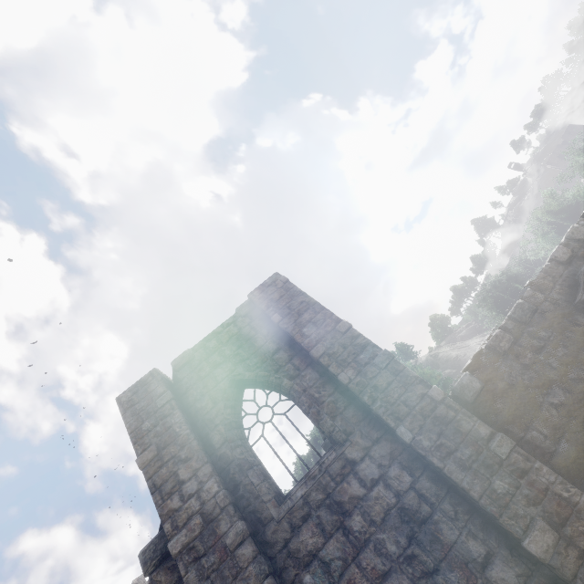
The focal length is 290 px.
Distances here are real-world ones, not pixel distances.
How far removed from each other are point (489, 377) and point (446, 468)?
2.36m

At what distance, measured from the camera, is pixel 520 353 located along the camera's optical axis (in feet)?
22.0

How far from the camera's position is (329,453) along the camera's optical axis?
642cm

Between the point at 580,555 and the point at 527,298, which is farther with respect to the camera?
the point at 527,298

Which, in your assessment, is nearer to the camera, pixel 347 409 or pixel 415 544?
pixel 415 544

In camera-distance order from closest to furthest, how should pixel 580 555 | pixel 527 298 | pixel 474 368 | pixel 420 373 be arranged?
pixel 580 555 < pixel 474 368 < pixel 527 298 < pixel 420 373

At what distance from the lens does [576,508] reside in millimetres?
4746

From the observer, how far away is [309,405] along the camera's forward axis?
711 centimetres

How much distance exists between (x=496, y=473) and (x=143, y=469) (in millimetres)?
7268

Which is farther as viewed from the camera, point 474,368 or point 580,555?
point 474,368

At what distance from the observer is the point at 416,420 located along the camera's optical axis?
239 inches

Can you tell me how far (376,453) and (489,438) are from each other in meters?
2.16

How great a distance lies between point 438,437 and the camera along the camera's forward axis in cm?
578

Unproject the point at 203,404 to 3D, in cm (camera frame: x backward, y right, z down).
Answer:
(-771, -235, 297)

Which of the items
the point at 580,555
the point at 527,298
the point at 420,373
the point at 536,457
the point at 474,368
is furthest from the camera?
the point at 420,373

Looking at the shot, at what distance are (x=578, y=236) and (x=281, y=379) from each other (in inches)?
363

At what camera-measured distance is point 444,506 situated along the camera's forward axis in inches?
210

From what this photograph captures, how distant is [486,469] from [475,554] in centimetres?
132

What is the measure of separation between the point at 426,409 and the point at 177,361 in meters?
6.78

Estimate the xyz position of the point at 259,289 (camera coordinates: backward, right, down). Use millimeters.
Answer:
(-9438, -1047, -74)

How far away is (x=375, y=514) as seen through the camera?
549 cm

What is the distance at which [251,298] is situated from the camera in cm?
929

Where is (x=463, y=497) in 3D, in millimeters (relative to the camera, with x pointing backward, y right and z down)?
(-5371, 3147, 3785)
